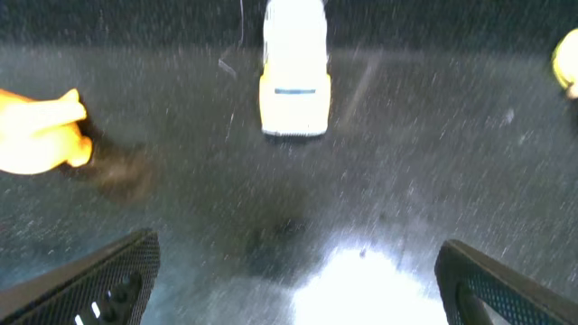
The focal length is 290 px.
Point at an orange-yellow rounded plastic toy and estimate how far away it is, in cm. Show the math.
Pixel: (42, 141)
Edges: (46, 101), (46, 171)
Apparent size = 171 - 101 = 70 px
Real size: about 5.5 cm
Depth = focal length * real size / apparent size = 290 * 5.5 / 70 = 22.8 cm
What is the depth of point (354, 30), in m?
0.297
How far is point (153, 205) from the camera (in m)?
0.259
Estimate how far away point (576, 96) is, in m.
0.273
